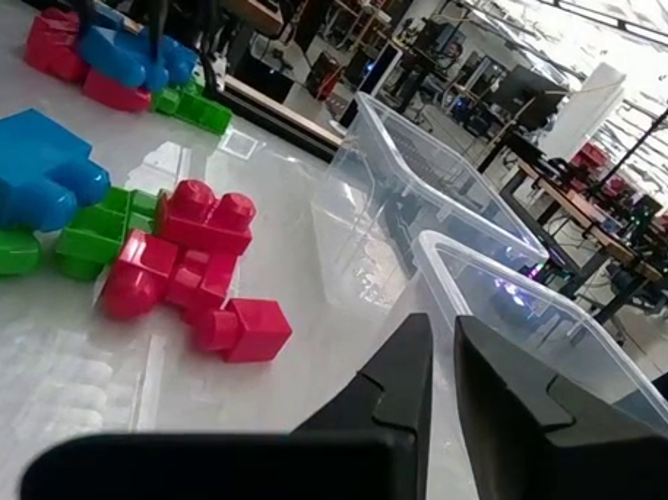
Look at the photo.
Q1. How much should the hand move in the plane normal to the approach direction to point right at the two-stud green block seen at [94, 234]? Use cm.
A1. It's 18.9cm left and 2.7cm down in the gripper's frame.

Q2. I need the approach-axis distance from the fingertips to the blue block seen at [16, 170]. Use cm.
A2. Close to 14.9cm.

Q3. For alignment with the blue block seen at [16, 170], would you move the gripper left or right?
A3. Left, no doubt.

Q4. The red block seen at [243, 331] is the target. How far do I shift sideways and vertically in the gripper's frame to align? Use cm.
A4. The alignment correction needed for the red block seen at [243, 331] in the gripper frame is 10.7cm left and 9.3cm down.

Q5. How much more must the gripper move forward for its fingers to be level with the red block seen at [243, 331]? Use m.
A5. 0.176m.

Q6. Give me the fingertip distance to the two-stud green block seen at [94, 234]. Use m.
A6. approx 0.258m

